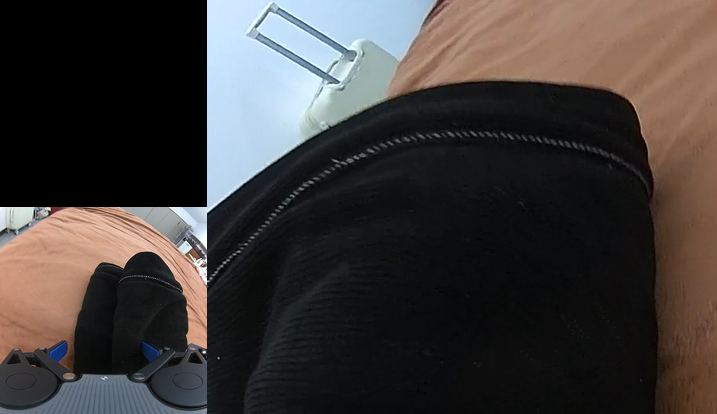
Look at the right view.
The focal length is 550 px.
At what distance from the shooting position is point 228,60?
5.273 ft

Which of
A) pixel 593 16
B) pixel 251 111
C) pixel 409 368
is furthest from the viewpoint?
pixel 251 111

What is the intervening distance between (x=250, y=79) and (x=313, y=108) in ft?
0.845

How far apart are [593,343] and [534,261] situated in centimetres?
3.1

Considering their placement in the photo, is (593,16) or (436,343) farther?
(593,16)

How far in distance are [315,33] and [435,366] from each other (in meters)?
1.571

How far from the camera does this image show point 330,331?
0.524ft

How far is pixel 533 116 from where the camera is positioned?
198 mm

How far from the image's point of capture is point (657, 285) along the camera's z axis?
203 mm

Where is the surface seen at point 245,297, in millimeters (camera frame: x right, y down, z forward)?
(-85, 32, 206)

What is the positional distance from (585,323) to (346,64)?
61.67 inches

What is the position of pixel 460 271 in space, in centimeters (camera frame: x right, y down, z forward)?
(0.0, 1.9, 16.9)

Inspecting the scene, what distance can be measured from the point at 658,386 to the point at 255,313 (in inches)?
5.96

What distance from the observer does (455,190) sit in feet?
0.592

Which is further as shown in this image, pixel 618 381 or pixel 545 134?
pixel 545 134

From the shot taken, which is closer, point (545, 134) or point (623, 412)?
point (623, 412)

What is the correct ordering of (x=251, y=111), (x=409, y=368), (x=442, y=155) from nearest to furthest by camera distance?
(x=409, y=368) → (x=442, y=155) → (x=251, y=111)

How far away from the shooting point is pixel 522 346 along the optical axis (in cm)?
16.1

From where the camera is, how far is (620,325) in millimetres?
170

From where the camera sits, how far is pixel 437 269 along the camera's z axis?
0.168 metres

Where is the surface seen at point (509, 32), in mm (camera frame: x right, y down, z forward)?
(39, -158, 487)

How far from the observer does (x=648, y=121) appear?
10.49 inches

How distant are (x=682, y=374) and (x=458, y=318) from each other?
79 mm
